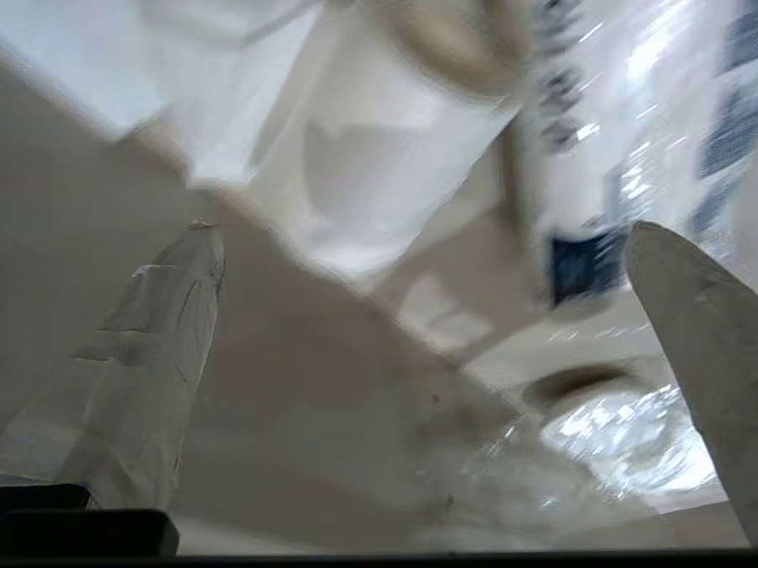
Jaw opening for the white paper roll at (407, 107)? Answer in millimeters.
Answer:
About 66 millimeters, judging by the image.
